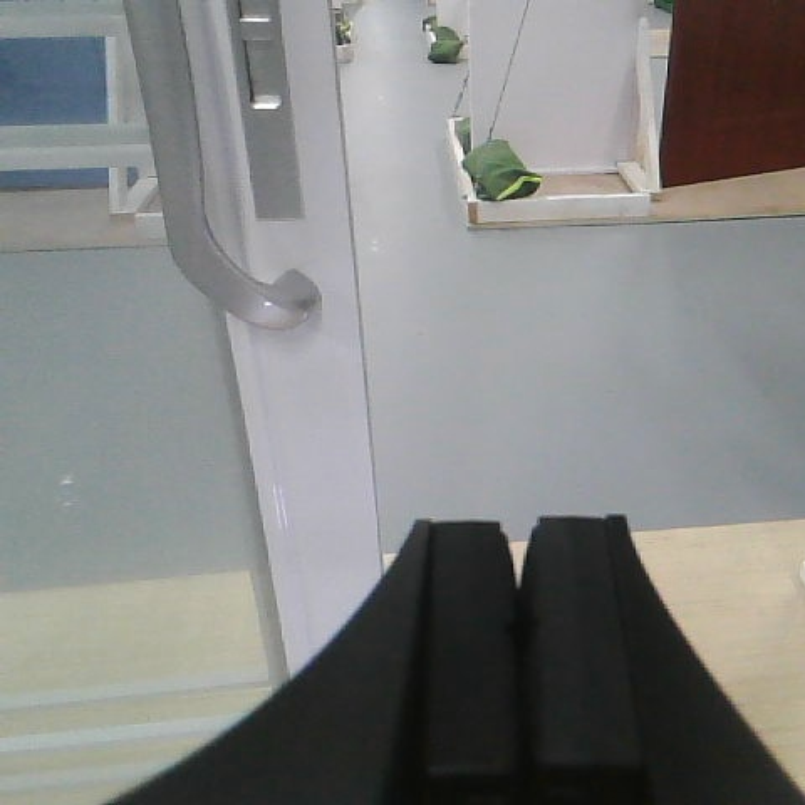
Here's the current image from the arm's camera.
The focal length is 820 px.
Query: If the camera had to dodge the handle, which way should it dodge, left or right?
[A] right
[B] left
Result: [A] right
Query: The handle sits toward which compass direction, west or east, if this photo was taken with the camera level and looking north?
[A] west
[B] east
Result: [A] west
